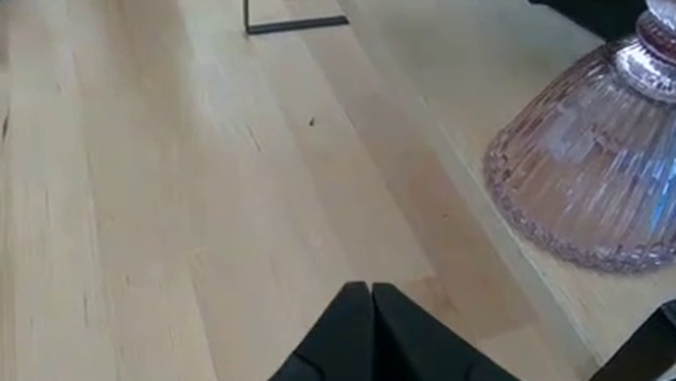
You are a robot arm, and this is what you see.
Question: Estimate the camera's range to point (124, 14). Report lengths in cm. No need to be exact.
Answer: 49 centimetres

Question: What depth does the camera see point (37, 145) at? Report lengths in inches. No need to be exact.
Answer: 15 inches

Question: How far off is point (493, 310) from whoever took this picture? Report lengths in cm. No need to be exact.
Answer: 33 centimetres

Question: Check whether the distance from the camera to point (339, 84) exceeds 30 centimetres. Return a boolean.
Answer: true

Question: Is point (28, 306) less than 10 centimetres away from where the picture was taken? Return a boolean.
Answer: false

